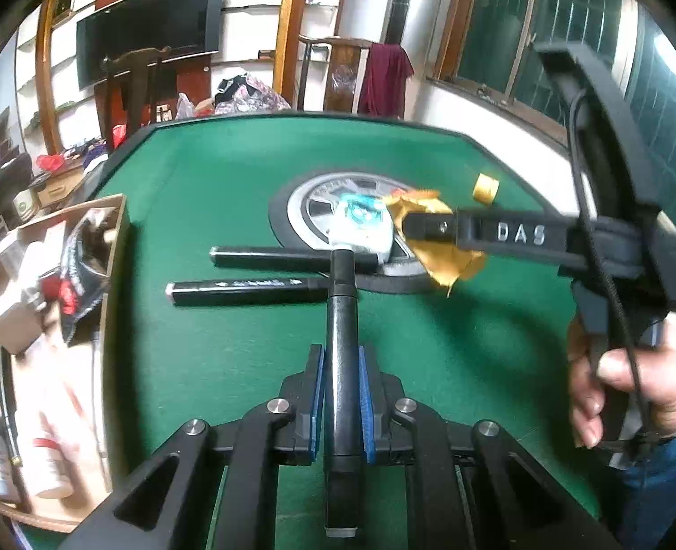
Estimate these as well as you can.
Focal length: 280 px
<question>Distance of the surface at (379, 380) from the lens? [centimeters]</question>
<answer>8.7 centimeters</answer>
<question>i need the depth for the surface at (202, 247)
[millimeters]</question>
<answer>234 millimeters</answer>
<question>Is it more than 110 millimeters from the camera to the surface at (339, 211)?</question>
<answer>Yes</answer>
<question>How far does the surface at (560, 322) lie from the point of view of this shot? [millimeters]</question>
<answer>234 millimeters</answer>
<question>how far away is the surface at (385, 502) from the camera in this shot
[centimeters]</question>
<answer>11.7 centimeters</answer>
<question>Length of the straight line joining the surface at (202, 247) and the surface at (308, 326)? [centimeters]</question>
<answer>12.9 centimeters</answer>
